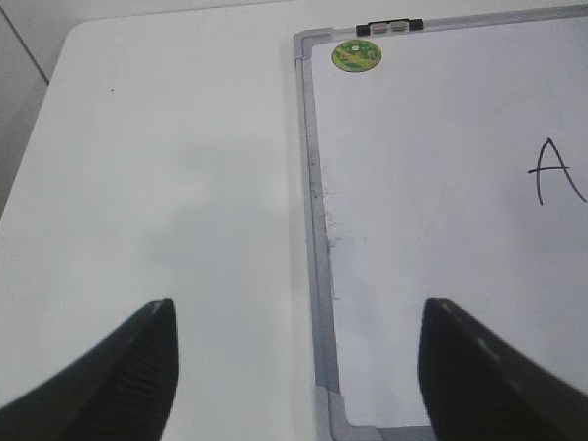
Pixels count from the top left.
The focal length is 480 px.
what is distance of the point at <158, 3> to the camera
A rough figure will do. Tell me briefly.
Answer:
The point at <158, 3> lies at roughly 0.62 m from the camera.
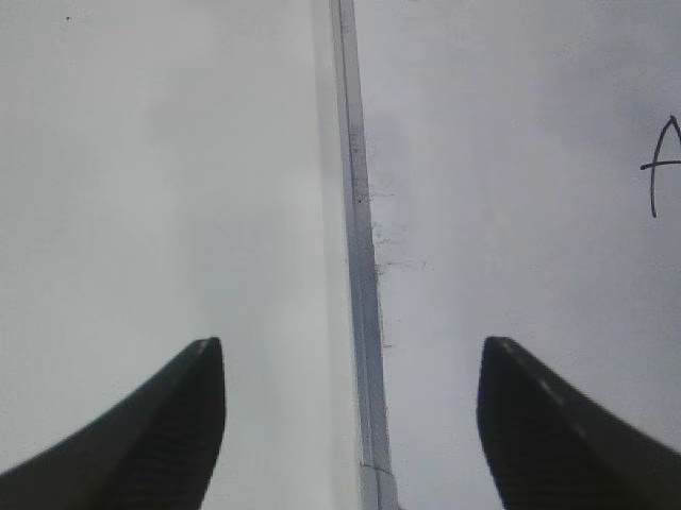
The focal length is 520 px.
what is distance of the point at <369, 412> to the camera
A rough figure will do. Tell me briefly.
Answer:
The point at <369, 412> lies at roughly 0.31 m from the camera.
